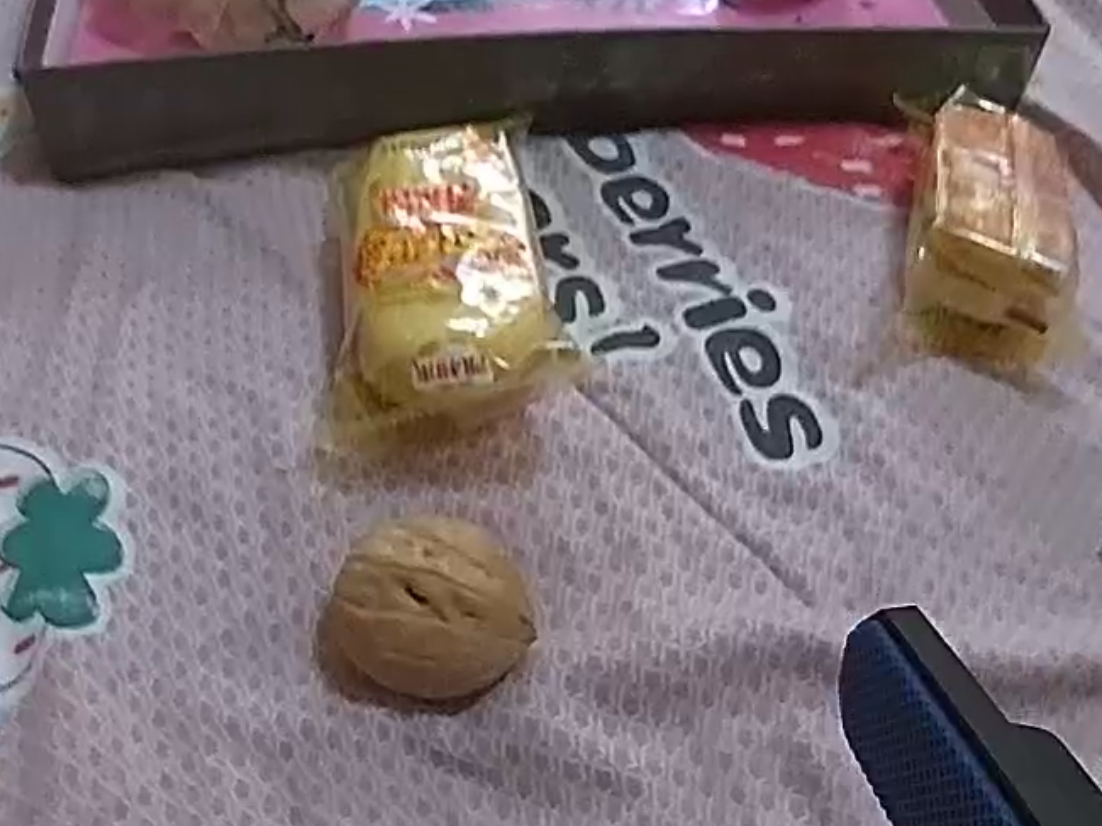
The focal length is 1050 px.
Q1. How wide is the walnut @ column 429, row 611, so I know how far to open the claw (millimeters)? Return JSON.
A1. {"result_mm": 37}

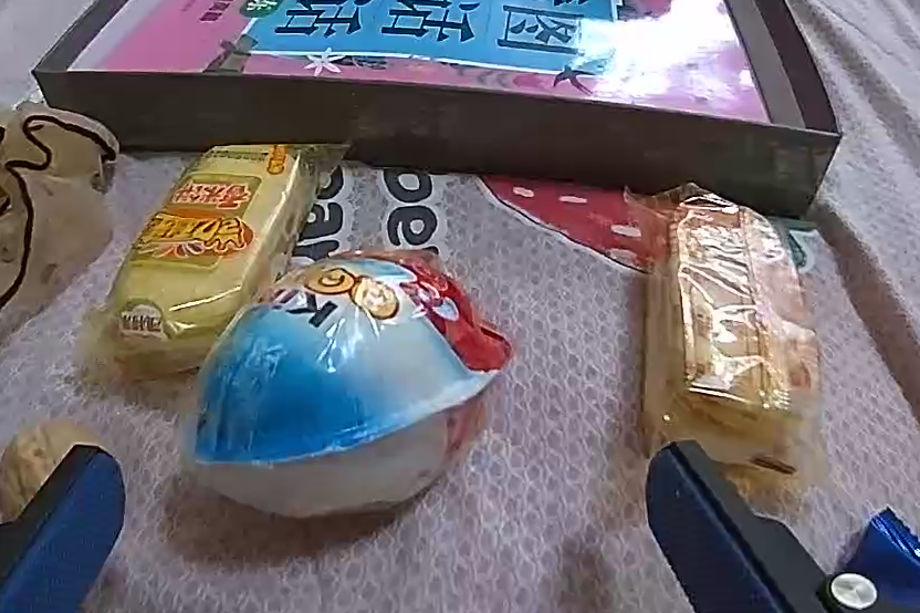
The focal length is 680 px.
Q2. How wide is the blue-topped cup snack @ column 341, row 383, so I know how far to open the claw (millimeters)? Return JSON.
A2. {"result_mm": 62}

